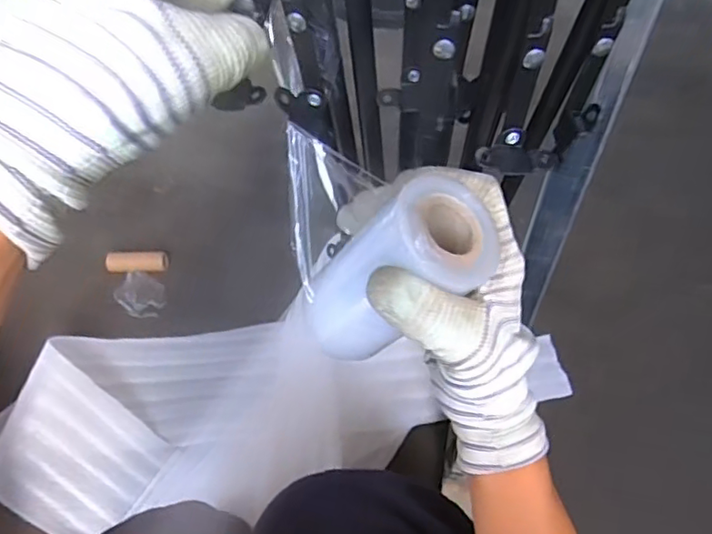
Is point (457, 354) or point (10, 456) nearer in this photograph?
point (457, 354)

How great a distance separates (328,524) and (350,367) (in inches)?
18.07

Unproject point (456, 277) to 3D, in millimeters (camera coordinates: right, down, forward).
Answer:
(42, 5, 254)

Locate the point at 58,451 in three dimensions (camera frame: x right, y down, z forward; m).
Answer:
(-0.418, 0.261, 0.852)

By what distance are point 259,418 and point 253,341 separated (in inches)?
5.60

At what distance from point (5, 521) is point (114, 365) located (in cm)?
26.2

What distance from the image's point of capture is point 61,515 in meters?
0.838

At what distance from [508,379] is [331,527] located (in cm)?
20.7

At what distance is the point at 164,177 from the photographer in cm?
124.8

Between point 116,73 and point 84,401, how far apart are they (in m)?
0.805

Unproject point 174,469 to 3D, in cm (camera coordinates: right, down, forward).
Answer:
(-26.8, 30.0, 88.6)

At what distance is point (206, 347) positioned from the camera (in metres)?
1.016

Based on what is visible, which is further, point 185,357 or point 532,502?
point 185,357

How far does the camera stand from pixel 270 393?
931mm

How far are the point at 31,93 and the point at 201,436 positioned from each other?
0.812m

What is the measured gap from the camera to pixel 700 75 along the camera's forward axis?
142.7cm

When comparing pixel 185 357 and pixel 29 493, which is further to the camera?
pixel 185 357

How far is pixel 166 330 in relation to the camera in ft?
3.454

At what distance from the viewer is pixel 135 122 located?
7.42 inches

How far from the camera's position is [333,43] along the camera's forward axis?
258mm

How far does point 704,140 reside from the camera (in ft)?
4.401

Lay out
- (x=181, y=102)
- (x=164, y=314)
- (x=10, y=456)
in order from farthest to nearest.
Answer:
(x=164, y=314) > (x=10, y=456) > (x=181, y=102)

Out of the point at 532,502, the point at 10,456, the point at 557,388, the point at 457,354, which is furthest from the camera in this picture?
the point at 557,388
